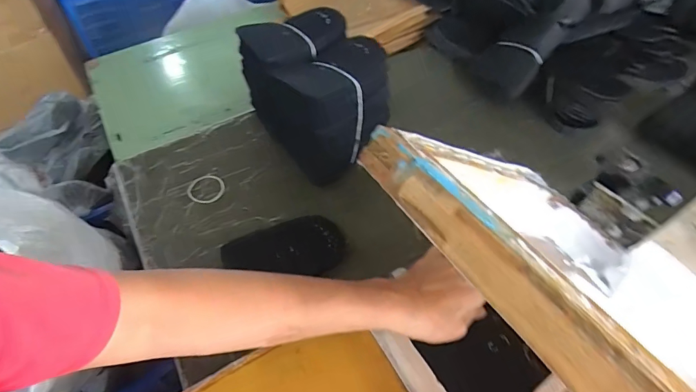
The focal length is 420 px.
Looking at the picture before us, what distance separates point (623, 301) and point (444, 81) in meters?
0.490

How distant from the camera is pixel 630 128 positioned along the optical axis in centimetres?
65.8

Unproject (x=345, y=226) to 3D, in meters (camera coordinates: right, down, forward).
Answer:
(-0.005, 0.039, 0.536)

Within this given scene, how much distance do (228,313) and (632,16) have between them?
87.3 cm

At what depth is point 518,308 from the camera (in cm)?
21.0

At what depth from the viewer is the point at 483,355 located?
0.402 meters

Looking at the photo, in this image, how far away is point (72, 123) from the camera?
934mm

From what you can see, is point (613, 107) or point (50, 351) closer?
point (50, 351)

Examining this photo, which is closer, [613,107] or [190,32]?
[613,107]

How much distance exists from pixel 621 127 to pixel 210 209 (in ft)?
2.006

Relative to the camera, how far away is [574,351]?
0.194 metres

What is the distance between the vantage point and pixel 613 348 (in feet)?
0.606

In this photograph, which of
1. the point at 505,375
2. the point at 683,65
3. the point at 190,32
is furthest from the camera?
the point at 190,32

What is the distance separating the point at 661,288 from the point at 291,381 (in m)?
0.309

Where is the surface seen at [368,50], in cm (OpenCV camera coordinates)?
(2.3, -18.9, 54.9)

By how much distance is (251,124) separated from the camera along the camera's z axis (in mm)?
685

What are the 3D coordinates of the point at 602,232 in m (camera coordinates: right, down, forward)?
(0.232, 0.033, 0.408)

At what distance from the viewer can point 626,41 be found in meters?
0.765

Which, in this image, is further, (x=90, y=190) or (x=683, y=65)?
(x=90, y=190)

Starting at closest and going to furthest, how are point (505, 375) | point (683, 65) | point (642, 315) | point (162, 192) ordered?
point (642, 315) → point (505, 375) → point (162, 192) → point (683, 65)

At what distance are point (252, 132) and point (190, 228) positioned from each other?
0.201m

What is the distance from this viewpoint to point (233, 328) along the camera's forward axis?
1.089 feet

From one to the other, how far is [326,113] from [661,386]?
0.392 m
